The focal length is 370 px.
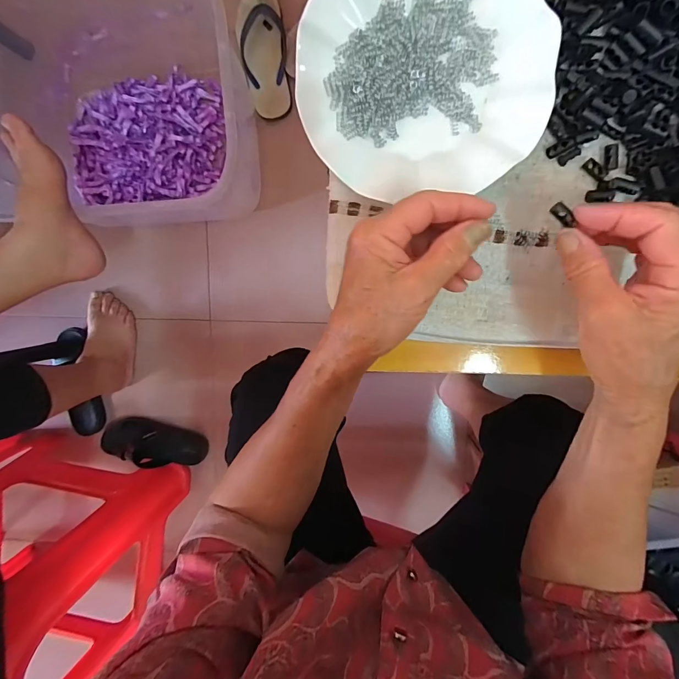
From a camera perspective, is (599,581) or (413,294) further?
(599,581)

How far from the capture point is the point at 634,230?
0.216 meters

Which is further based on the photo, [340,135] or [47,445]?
[47,445]

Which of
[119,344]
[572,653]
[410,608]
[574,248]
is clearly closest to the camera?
[574,248]

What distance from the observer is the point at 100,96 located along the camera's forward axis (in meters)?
0.748

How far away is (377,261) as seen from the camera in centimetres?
22.4

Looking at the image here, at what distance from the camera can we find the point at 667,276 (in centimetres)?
20.7

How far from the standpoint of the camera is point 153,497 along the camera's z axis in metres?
0.777

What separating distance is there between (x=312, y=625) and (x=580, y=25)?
45.9 centimetres

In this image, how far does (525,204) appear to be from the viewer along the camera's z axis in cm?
29.6

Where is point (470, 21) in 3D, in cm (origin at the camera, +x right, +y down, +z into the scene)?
(9.7, -23.6, 27.3)

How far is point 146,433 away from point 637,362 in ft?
2.886

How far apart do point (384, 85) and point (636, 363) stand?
261mm

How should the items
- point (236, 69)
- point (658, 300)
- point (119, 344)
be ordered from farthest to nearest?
point (119, 344) > point (236, 69) > point (658, 300)

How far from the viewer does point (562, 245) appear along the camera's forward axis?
24.4 cm

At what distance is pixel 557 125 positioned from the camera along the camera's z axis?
0.283 meters

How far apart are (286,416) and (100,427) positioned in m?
0.800

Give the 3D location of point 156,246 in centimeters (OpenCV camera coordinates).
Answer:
(-40.5, -20.6, 81.1)

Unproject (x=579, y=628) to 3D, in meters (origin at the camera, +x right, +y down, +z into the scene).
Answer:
(0.188, 0.227, 0.287)

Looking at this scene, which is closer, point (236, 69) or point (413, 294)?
point (413, 294)

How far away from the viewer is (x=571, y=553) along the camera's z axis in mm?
299

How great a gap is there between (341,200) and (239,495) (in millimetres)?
266

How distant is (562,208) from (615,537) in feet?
0.829
